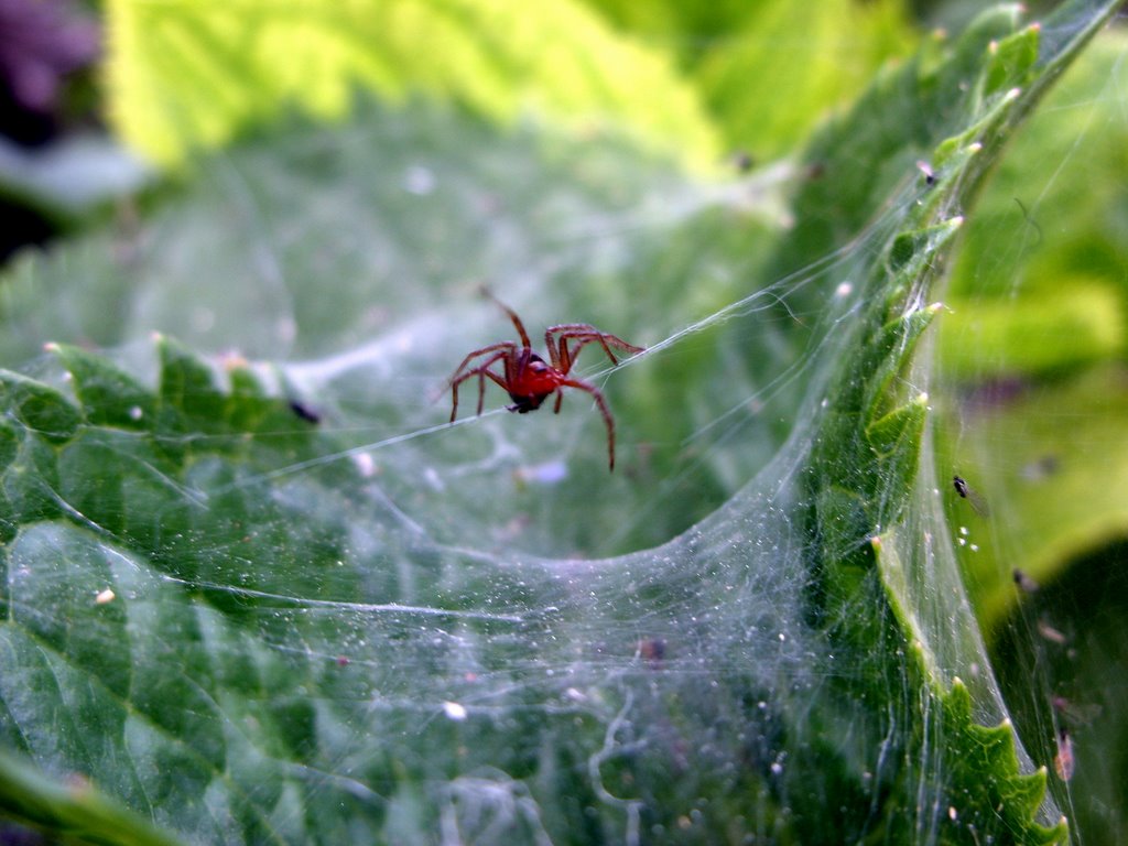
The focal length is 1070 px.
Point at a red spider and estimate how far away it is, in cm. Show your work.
Pixel: (535, 370)
Opposite edges: (455, 370), (642, 349)
Span in pixels = sqrt((642 - 455)^2 + (370 - 349)^2) = 188 px
True span: about 1.1 cm
Depth = focal length * true span / span in pixels = 1070 * 1.1 / 188 = 6.3 cm
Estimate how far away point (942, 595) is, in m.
0.051
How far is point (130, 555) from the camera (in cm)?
5.2
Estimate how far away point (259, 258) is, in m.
0.083
